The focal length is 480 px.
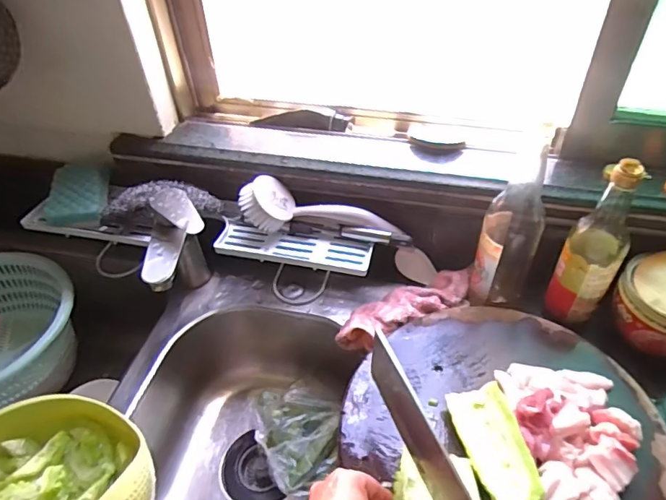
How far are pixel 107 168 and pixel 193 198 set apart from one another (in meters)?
0.17

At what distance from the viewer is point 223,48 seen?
763 millimetres

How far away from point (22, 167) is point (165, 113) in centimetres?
85.3

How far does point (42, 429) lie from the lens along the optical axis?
1.641 feet

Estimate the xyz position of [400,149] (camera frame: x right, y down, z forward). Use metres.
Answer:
(0.098, -0.146, 0.696)

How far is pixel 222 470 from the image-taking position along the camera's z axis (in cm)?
69.0

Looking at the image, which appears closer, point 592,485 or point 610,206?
point 592,485

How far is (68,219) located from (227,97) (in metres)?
0.30

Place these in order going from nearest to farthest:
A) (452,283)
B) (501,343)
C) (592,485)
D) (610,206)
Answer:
(592,485)
(610,206)
(501,343)
(452,283)

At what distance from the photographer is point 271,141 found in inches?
27.68

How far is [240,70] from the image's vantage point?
2.607 feet

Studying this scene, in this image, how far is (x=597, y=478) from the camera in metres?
0.45

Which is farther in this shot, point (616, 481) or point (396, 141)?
point (396, 141)

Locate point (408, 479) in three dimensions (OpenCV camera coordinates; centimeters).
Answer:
(7.0, 21.3, 44.6)

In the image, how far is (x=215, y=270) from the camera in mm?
737

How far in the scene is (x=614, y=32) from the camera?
0.54 metres

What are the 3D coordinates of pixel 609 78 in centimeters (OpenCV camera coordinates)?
(34.4, -21.3, 57.7)

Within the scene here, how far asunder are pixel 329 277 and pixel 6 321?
0.54 m

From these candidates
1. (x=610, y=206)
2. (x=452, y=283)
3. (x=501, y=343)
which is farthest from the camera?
(x=452, y=283)

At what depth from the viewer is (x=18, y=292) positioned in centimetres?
82.2

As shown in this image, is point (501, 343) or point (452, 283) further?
point (452, 283)

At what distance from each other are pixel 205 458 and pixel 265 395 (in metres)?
0.12

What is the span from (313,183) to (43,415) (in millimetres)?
403
